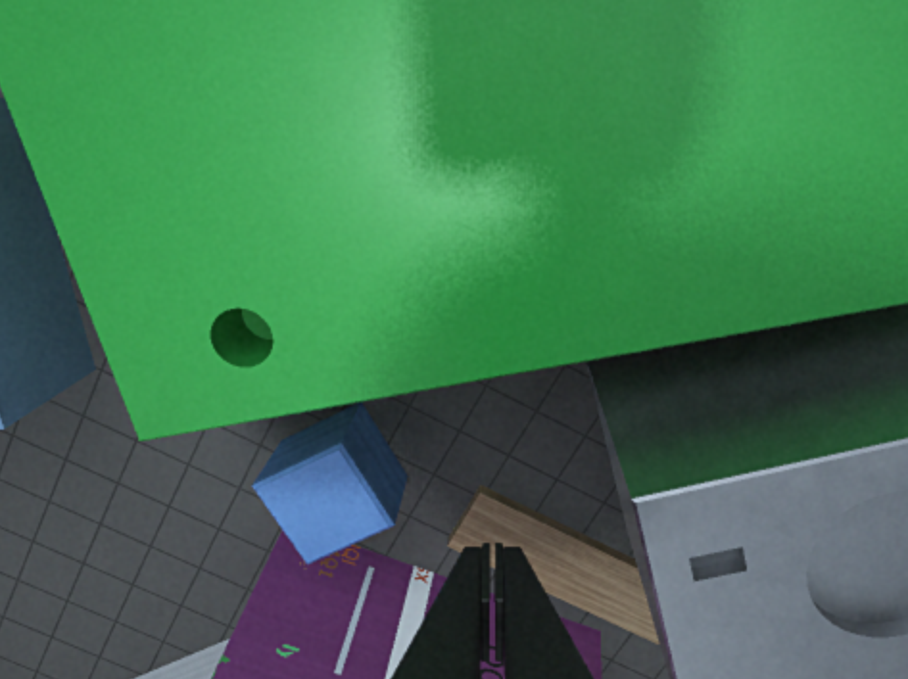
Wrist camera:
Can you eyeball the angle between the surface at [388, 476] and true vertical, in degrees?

0 deg

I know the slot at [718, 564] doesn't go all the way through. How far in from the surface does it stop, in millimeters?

3 mm

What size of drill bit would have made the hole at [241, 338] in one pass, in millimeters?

11 mm

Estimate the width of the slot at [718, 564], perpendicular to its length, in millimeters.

4 mm

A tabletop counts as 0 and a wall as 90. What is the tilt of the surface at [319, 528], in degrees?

0 deg

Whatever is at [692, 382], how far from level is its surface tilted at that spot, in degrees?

90 deg

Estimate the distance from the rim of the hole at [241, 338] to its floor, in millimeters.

15 mm

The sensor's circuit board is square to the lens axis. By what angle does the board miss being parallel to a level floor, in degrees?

20 deg

